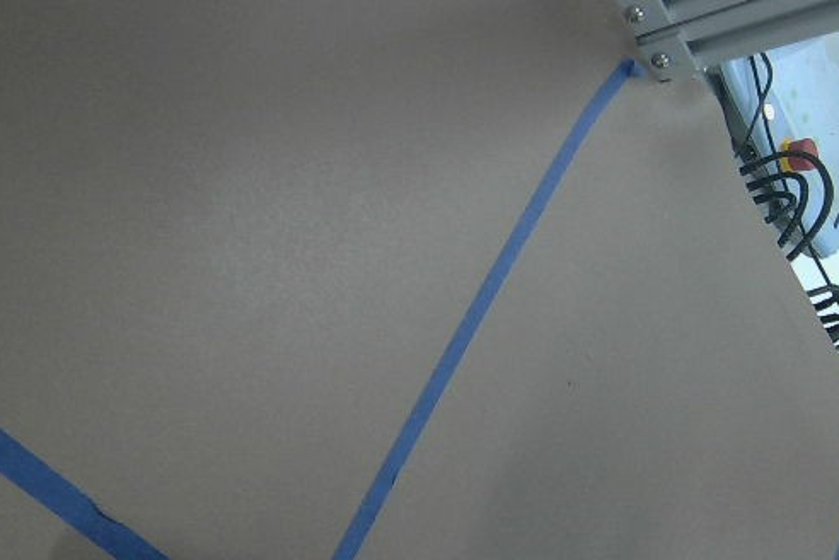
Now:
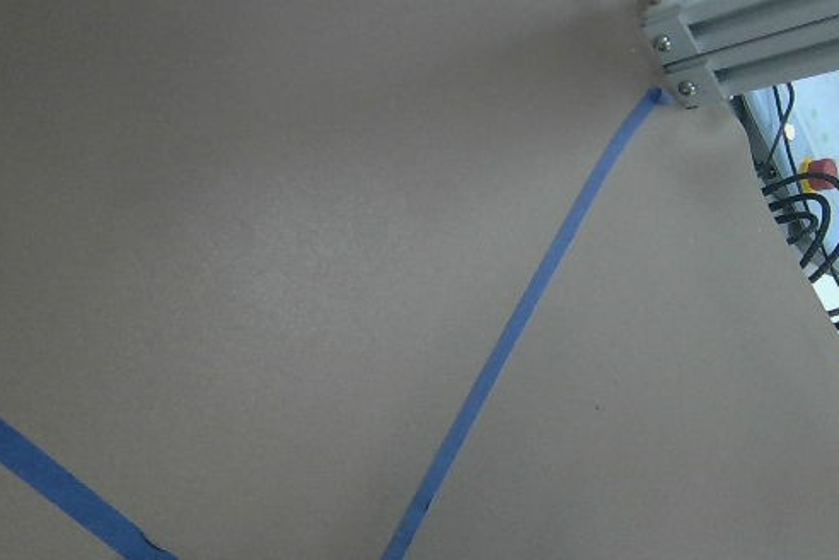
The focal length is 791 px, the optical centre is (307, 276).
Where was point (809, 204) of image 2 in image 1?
[788, 183]
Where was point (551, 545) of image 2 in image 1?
[522, 520]
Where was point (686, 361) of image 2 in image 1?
[660, 336]
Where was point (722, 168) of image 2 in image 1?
[697, 142]
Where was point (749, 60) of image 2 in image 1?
[723, 30]
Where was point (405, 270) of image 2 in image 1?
[369, 240]
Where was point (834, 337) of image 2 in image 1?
[813, 318]
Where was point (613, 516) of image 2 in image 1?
[585, 491]
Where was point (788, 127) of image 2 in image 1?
[767, 106]
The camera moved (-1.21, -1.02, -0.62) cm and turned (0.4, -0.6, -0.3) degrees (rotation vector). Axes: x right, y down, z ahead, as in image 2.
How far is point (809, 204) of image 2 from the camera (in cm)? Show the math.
In image 1: (788, 183)
Lens distortion: small
Without the rotation = (788, 183) rotated by (-0.4, 0.6, 0.3) degrees = (800, 191)
Parallax in y = 191 − 204 = -13 px
Pixels from centre = 191 − 276 = -85 px
Depth = (focal length × move down − pixels from centre × move ahead) / parallax = (791 × (-1.02) − (-85) × (-0.62)) / (-13) = (-806.82 − 52.7) / (-13) = -859.52 / (-13) = 66.1 cm
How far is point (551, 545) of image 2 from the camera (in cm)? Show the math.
In image 1: (522, 520)
Lens distortion: small
Without the rotation = (522, 520) rotated by (-0.4, 0.6, 0.3) degrees = (530, 528)
Parallax in x = 530 − 551 = -21 px
Pixels from centre = 530 − 307 = 223 px
Depth = (focal length × move right − pixels from centre × move ahead) / parallax = (791 × (-1.21) − 223 × (-0.62)) / (-21) = (-957.11 − (-138.26)) / (-21) = -818.85 / (-21) = 39.0 cm
